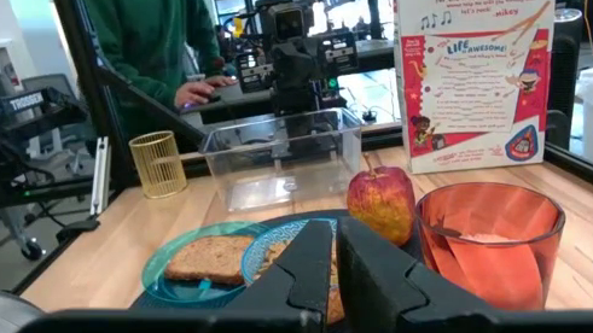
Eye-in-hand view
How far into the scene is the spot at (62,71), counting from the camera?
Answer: About 4580 millimetres.
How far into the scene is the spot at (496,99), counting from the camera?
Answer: About 553 millimetres.
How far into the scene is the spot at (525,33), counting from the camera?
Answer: About 510 millimetres.
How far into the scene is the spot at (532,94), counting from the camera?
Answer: About 542 millimetres.
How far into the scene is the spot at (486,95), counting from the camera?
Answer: About 553 millimetres.
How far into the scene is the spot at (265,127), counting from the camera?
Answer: About 687 millimetres.
